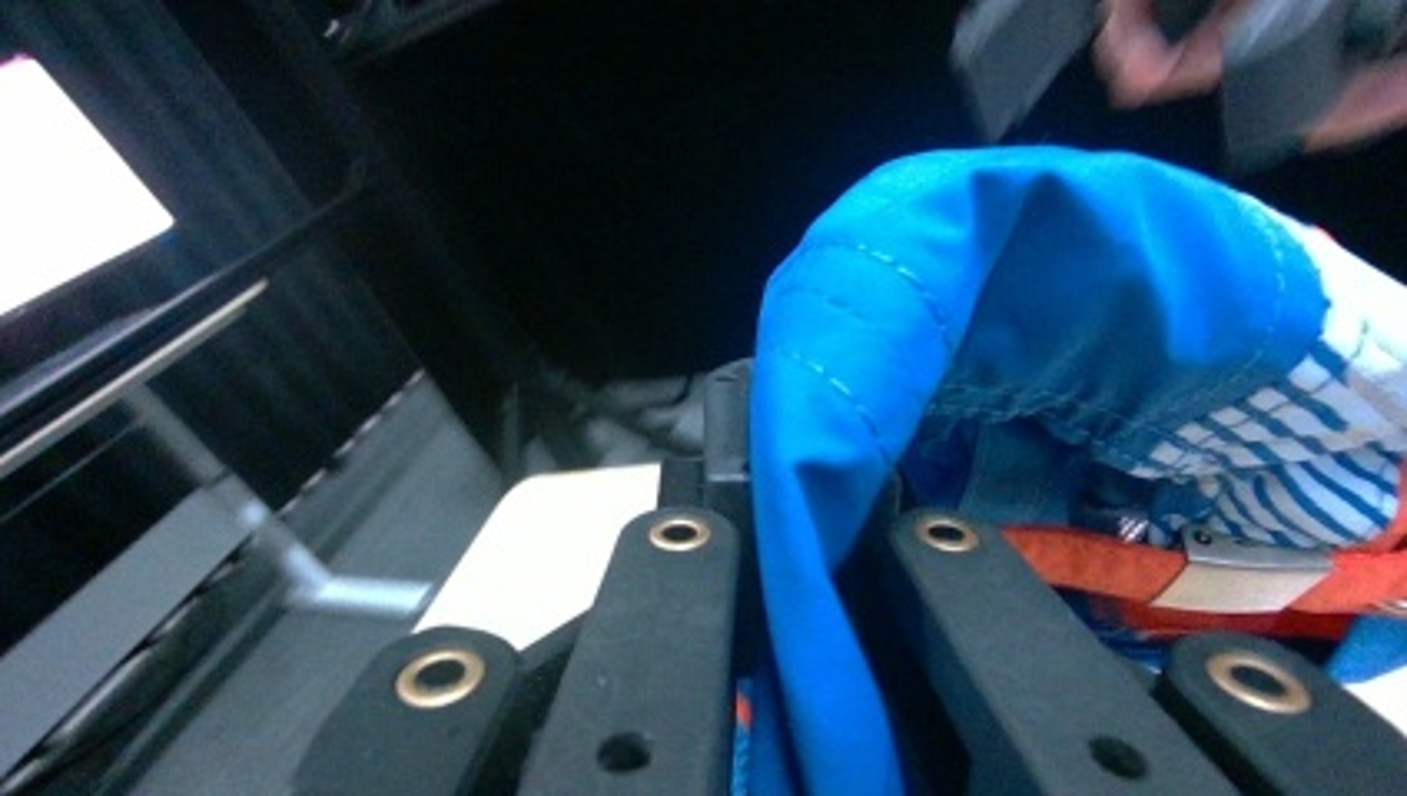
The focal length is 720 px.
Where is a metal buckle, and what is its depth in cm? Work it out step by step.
Pixel: (1242, 575)
Opposite edges: (1236, 612), (1248, 543)
Apparent size = √((1248 − 1236)² + (612 − 543)²) = 70 px
Physical size ≈ 1.2 cm
Distance from the camera = focal length × physical size ÷ apparent size = 720 × 1.2 ÷ 70 = 12.3 cm
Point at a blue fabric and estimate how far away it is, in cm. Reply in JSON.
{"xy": [1056, 290], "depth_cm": 9.3}
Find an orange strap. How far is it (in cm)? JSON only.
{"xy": [1086, 562], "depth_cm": 12.7}
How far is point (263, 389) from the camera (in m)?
2.026
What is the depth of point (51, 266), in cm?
131.1
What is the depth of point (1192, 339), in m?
0.111
